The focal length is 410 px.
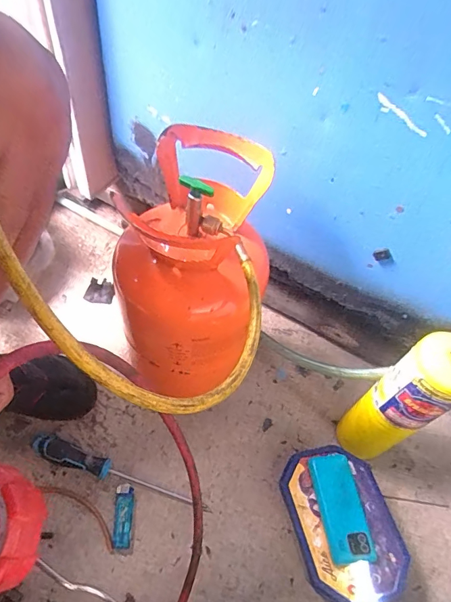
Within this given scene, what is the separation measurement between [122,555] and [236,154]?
0.516 metres

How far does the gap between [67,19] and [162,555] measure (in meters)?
0.683

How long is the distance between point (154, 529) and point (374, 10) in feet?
1.996

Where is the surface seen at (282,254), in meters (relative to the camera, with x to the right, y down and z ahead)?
(0.082, -0.065, 0.618)

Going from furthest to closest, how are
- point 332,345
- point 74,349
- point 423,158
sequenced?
point 332,345 → point 423,158 → point 74,349

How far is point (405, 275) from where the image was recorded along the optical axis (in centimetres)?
52.9

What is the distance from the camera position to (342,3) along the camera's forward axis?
38.4 centimetres

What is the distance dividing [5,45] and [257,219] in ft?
1.156

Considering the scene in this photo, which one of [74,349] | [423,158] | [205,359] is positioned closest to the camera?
[74,349]

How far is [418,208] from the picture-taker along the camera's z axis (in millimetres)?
468

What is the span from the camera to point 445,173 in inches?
16.85

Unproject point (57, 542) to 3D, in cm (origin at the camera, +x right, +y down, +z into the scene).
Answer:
(-22.4, 32.0, 51.0)

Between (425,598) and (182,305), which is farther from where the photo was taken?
(425,598)

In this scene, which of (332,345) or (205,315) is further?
(332,345)

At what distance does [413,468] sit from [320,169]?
17.87 inches

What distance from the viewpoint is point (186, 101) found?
21.68 inches

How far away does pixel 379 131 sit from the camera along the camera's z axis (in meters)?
0.436

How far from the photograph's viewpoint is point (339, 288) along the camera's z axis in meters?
0.604

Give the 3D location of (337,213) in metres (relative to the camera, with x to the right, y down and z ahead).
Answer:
(0.134, -0.104, 0.527)

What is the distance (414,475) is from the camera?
0.618 metres

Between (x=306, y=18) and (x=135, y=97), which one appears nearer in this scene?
(x=306, y=18)

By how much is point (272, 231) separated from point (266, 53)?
0.217 meters

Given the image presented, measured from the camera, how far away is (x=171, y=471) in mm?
581
